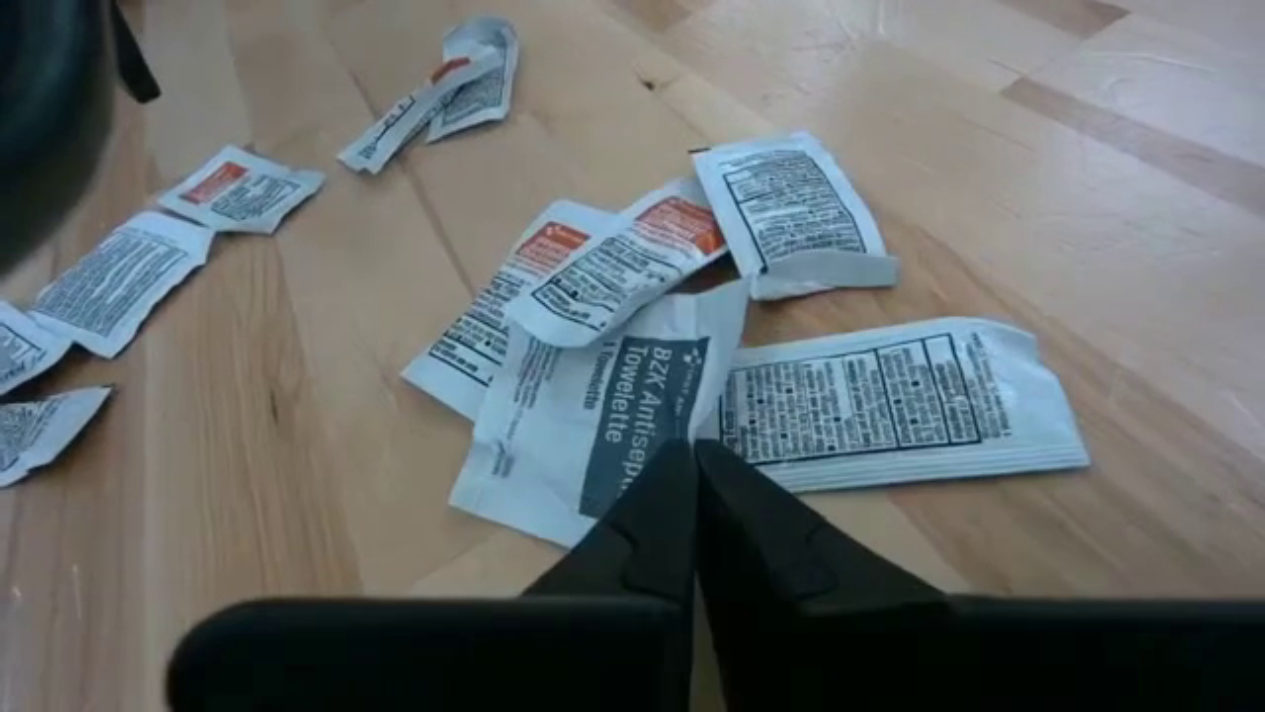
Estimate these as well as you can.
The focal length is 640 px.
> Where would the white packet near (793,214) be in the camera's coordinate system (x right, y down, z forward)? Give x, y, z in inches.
(1.4, -1.3, 5.6)
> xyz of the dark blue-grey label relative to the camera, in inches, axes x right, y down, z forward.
(0.2, 0.1, 4.9)
